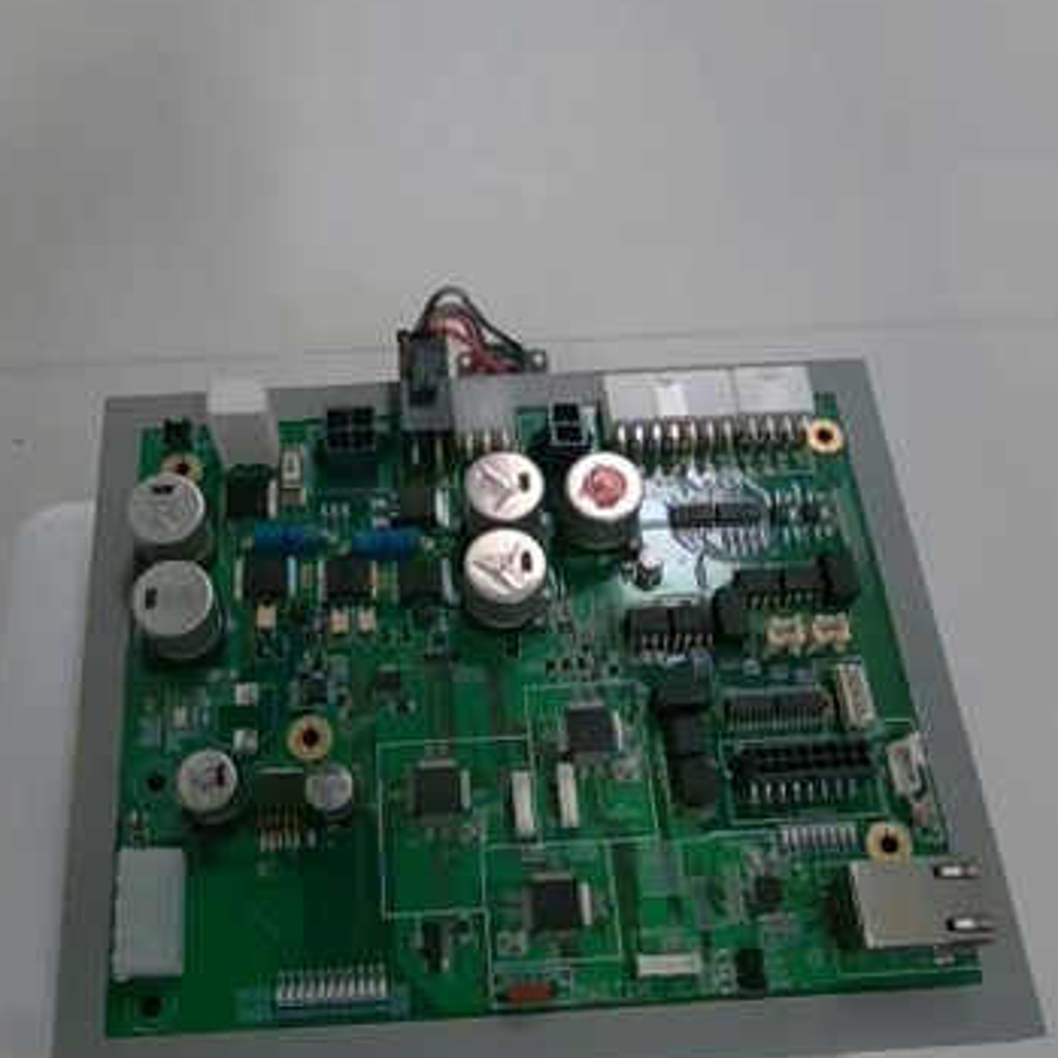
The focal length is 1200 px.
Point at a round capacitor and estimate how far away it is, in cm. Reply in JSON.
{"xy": [501, 580], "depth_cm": 25.4}
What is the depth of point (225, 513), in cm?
27.9
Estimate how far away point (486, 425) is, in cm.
28.1
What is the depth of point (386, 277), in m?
0.503
